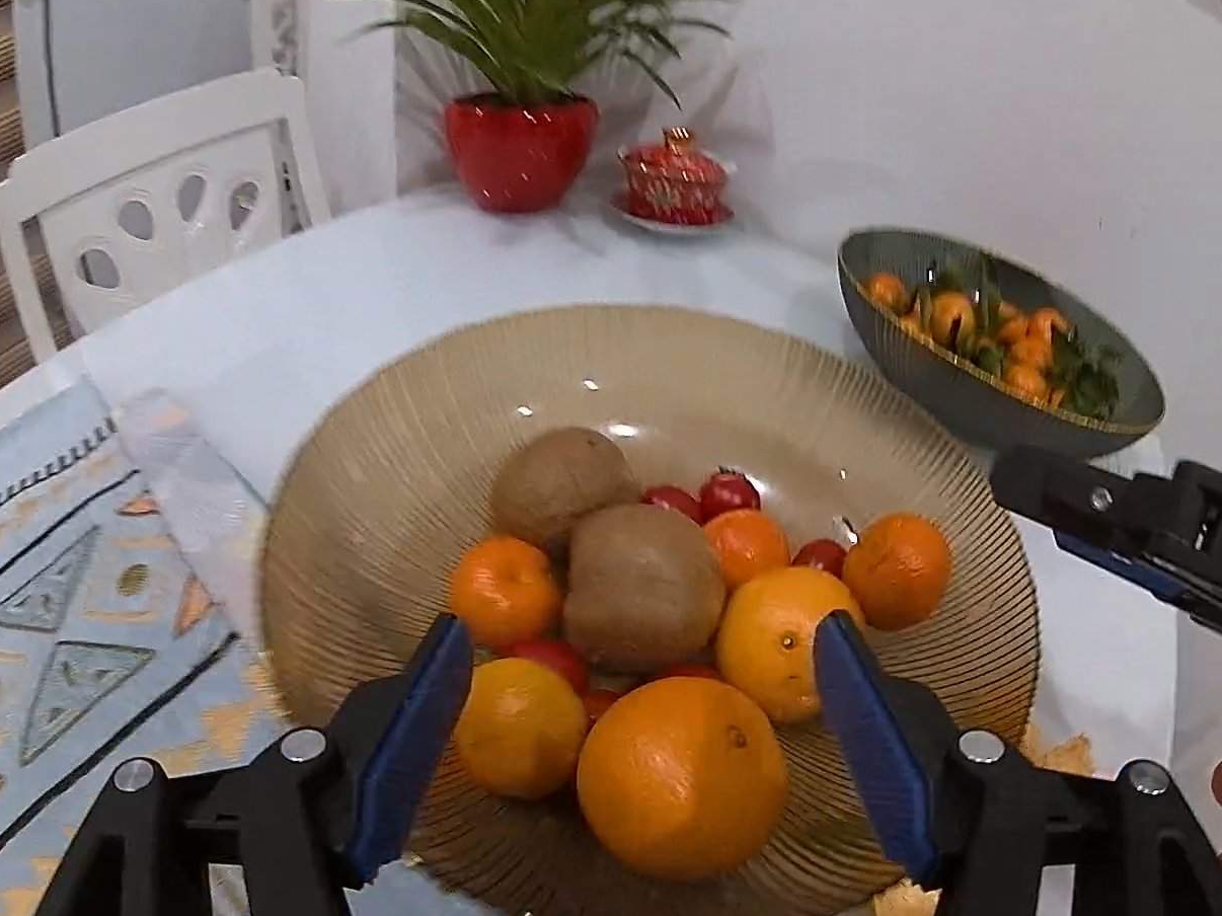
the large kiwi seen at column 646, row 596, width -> 5.5 cm
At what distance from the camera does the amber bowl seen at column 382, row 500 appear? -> 23.4 cm
